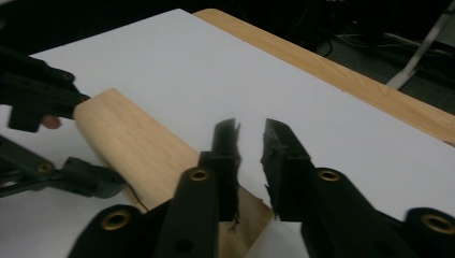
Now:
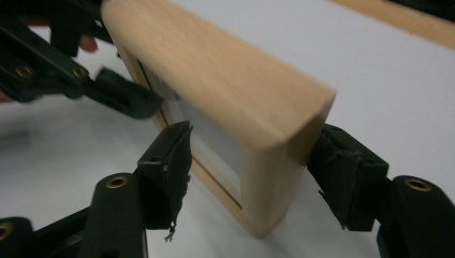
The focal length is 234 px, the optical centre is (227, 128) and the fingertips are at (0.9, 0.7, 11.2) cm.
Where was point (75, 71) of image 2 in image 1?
[41, 168]
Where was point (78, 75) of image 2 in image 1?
[44, 170]
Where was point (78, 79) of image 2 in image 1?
[44, 174]
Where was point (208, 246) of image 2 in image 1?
out of view
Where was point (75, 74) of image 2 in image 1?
[41, 170]
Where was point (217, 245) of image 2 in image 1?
out of view
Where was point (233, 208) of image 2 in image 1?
out of view
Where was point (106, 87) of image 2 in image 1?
[74, 178]
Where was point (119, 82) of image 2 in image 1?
[87, 169]
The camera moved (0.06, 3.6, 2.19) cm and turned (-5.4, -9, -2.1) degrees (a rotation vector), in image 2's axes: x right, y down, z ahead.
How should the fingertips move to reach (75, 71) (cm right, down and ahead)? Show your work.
Same point in image 1: (41, 168)
Lens distortion: small
Without the rotation = (41, 168) rotated by (5.4, 9, 2.1) degrees = (95, 137)
Parallax in y = 137 - 71 = 66 px
Pixels from centre = 137 - 128 = 9 px
Depth = (focal length × move down - pixels from centre × move ahead) / parallax = (234 × 3.6 - 9 × 2.19) / 66 = (842.4 - 19.71) / 66 = 822.69 / 66 = 12.5 cm
Right of the camera = (x - centre x) × depth / focal length = (75 - 227) × 12.5 / 234 = -8.1 cm
Down from the camera = (y - centre y) × depth / focal length = (71 - 128) × 12.5 / 234 = -3.0 cm
From the fingertips = (right, down, depth) - fingertips = (-8.1, -3.0, 12.5) - (0.9, 0.7, 11.2) = (-9.0, -3.7, 1.3) cm
Between the fingers? no
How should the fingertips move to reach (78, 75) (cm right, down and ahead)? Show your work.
Same point in image 1: (44, 170)
Lens distortion: small
Without the rotation = (44, 170) rotated by (5.4, 9, 2.1) degrees = (98, 139)
Parallax in y = 139 - 75 = 64 px
Pixels from centre = 139 - 128 = 11 px
Depth = (focal length × move down - pixels from centre × move ahead) / parallax = (234 × 3.6 - 11 × 2.19) / 64 = (842.4 - 24.09) / 64 = 818.31 / 64 = 12.8 cm
Right of the camera = (x - centre x) × depth / focal length = (78 - 227) × 12.8 / 234 = -8.2 cm
Down from the camera = (y - centre y) × depth / focal length = (75 - 128) × 12.8 / 234 = -2.9 cm
From the fingertips = (right, down, depth) - fingertips = (-8.2, -2.9, 12.8) - (0.9, 0.7, 11.2) = (-9.1, -3.6, 1.6) cm
Between the fingers? no
